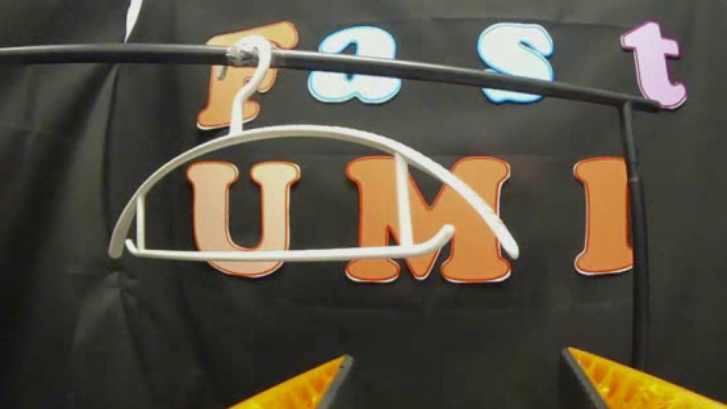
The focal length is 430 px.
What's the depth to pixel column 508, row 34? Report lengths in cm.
Roughly 89.5 centimeters.
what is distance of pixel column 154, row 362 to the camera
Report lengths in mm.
Roughly 989 millimeters.
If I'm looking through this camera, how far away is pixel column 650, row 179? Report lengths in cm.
Roughly 81.1 centimeters.
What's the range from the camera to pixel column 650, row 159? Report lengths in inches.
Roughly 32.0 inches.
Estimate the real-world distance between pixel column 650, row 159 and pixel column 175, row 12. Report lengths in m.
Roughly 1.412 meters.
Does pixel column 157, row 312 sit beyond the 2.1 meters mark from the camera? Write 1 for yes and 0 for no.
0
